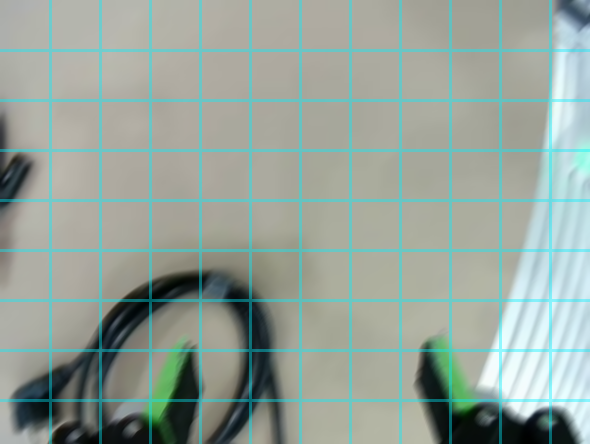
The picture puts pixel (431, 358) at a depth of 5.0 inches.
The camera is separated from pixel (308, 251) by 9.8 inches.
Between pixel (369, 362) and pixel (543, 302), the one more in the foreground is pixel (369, 362).
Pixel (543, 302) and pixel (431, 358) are 15.8 inches apart.
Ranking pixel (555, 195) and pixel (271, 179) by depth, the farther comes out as pixel (555, 195).
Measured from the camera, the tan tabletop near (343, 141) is 10.0 inches away.
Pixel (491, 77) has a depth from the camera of 10.6 inches.
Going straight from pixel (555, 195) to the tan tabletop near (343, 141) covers 13.8 inches.
